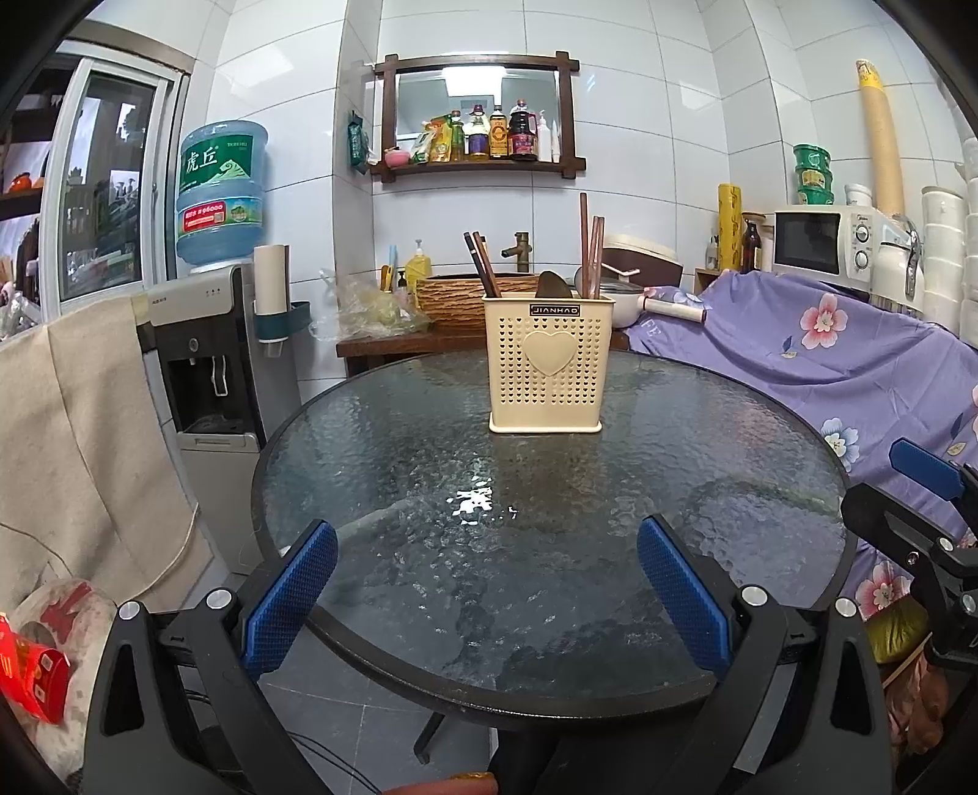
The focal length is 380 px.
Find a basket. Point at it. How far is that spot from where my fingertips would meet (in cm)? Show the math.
Where the fingertips would meet: pixel (488, 509), depth ≈ 13.1 cm
Basket: pixel (548, 346), depth ≈ 39.1 cm
Ahead = object depth - fingertip depth = 39.1 - 13.1 = 26.0 cm
Right of the fingertips ≈ 6.4 cm
Down from the fingertips ≈ -10.4 cm
Straight-line distance = √(ahead² + right² + down²) = √(26.0² + 6.4² + (-10.4)²) = 28.7 cm
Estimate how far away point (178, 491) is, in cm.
78.8
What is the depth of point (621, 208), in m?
1.219
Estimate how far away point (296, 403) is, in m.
1.040
